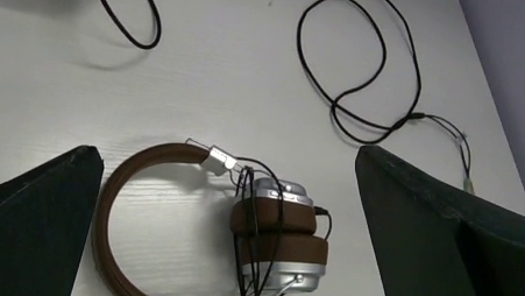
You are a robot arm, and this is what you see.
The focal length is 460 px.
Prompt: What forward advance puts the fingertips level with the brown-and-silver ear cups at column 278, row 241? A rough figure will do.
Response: 7 cm

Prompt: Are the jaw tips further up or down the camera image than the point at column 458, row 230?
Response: up

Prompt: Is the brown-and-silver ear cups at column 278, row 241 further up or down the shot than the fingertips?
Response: down

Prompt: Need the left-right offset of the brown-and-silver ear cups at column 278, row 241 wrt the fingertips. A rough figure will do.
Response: right 3 cm

